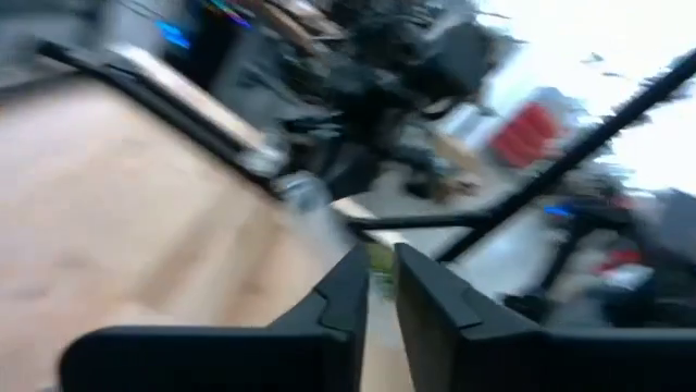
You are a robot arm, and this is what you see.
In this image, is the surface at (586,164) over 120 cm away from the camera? no
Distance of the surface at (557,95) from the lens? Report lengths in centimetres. 452.6 cm
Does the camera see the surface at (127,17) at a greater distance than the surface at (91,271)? yes
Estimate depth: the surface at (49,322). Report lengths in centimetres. 32.8 cm
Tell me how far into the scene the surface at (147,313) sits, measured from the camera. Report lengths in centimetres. 38.9 cm
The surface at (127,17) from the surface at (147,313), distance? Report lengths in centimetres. 270.6 cm
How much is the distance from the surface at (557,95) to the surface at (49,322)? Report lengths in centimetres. 534.5 cm
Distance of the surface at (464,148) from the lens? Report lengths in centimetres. 389.8 cm
